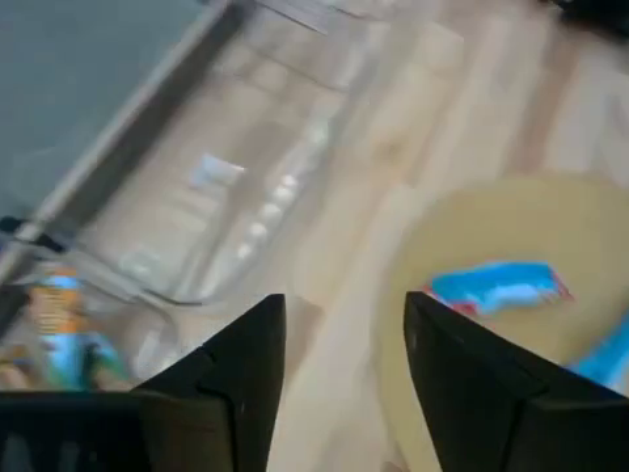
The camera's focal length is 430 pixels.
<question>distance from camera to the point at (355, 425), in centimeters?</question>
<answer>33.6 centimetres.</answer>
<question>Can you tell me whether the point at (423, 386) or the point at (522, 134) is closer to the camera?</question>
<answer>The point at (423, 386).</answer>
<question>dist the point at (423, 386) to the point at (528, 169), in centimeters?</question>
<answer>41.2 centimetres.</answer>
<question>in the picture how much farther away the point at (528, 169) is than the point at (354, 401)
Give it in centimeters.</question>
<answer>9.7 centimetres.</answer>
